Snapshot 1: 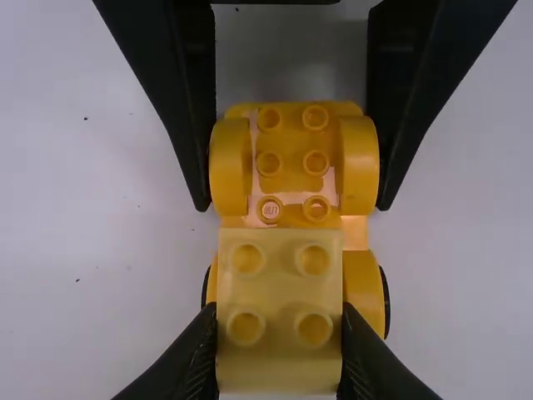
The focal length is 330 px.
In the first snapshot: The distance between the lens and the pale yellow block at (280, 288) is 8.4 centimeters.
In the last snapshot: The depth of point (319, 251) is 8.5 centimeters.
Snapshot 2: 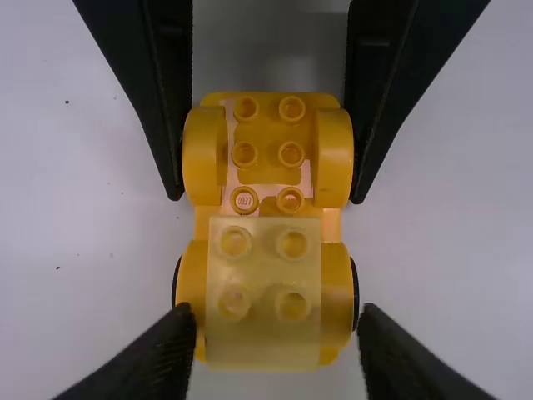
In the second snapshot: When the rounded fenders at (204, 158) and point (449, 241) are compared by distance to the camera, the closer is the rounded fenders at (204, 158).
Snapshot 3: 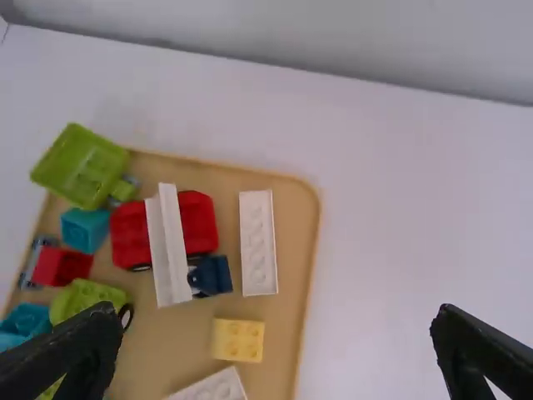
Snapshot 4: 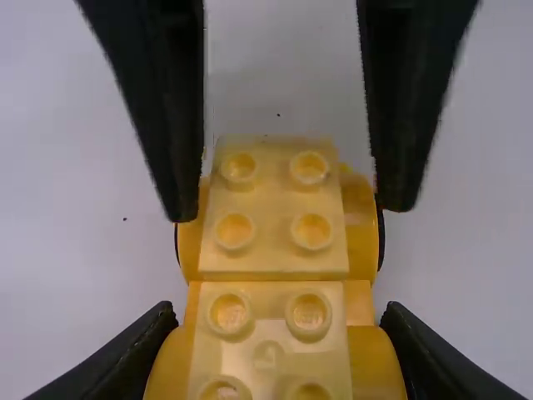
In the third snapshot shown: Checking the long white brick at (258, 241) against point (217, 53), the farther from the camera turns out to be point (217, 53).
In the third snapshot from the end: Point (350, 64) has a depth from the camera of 12.7 centimeters.
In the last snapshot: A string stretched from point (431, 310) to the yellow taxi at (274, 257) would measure 6.3 centimeters.
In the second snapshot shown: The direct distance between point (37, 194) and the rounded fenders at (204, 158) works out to 8.7 centimeters.
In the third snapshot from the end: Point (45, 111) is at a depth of 14.0 centimeters.
